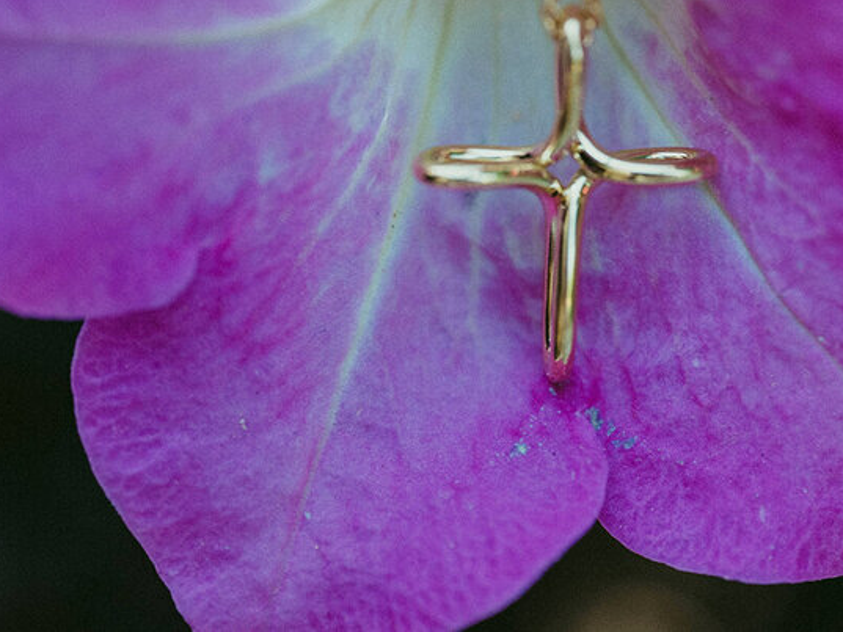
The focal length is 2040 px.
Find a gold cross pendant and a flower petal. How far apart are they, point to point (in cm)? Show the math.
Gold cross pendant: at (558, 192), depth ≈ 11.6 cm
Flower petal: at (796, 328), depth ≈ 12.1 cm
Offset across the image ≈ 1.6 cm
Depth offset = 12.1 − 11.6 = 0.5 cm
Total distance = √(offset across the image² + depth offset²) = √(1.6² + 0.5²) = 1.7 cm
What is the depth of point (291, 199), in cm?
11.9
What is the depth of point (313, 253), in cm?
12.2
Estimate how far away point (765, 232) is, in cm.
12.1
